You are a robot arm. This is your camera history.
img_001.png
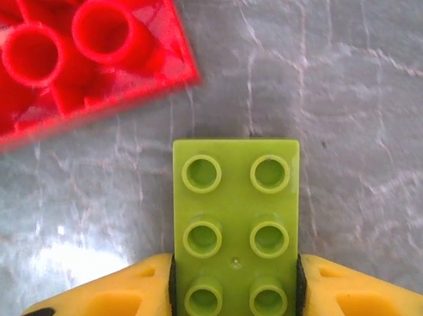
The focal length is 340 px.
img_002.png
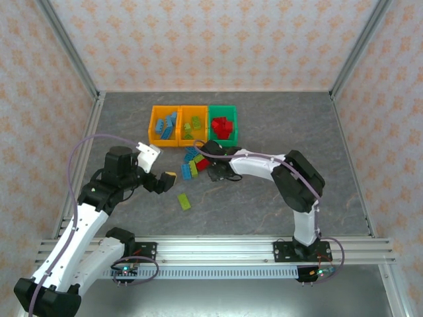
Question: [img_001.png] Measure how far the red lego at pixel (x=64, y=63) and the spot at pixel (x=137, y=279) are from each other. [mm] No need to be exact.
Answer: around 50 millimetres

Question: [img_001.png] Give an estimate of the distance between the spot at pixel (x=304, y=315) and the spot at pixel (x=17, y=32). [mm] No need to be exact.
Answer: around 91 millimetres

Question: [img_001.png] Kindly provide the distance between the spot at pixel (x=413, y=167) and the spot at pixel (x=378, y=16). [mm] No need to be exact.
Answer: around 44 millimetres

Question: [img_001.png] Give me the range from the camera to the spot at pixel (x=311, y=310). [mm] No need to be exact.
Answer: around 74 millimetres

